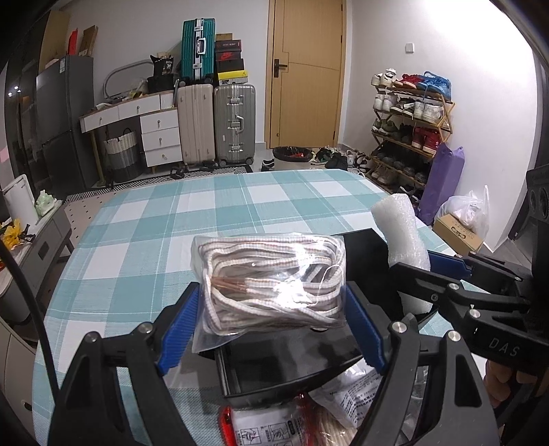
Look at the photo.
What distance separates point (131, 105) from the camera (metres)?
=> Around 1.23 metres.
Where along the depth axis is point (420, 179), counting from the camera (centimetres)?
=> The depth is 119 centimetres.
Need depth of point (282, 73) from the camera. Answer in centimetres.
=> It's about 182 centimetres away.
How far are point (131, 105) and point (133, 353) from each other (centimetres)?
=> 195 centimetres
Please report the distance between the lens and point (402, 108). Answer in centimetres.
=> Point (402, 108) sits about 113 centimetres away.
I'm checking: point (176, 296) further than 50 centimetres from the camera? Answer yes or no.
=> no
